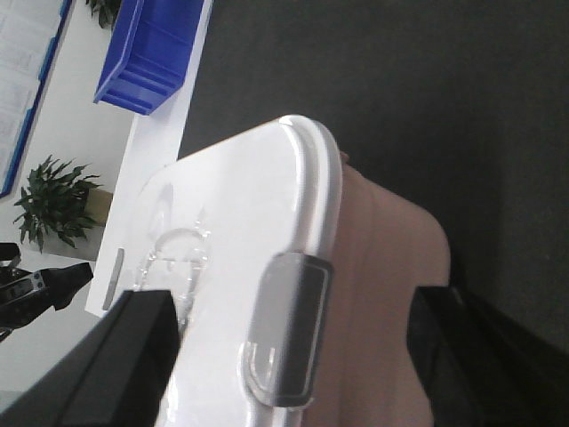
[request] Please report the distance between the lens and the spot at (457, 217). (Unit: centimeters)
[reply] About 30 centimeters.
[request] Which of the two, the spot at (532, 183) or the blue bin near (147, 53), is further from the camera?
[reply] It would be the blue bin near (147, 53).
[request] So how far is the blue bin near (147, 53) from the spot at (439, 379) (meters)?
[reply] 1.05 meters or so.
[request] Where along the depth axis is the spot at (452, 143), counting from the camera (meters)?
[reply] Looks like 0.32 meters.
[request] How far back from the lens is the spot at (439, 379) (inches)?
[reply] I'd estimate 4 inches.
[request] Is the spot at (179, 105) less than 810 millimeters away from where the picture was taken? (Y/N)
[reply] N
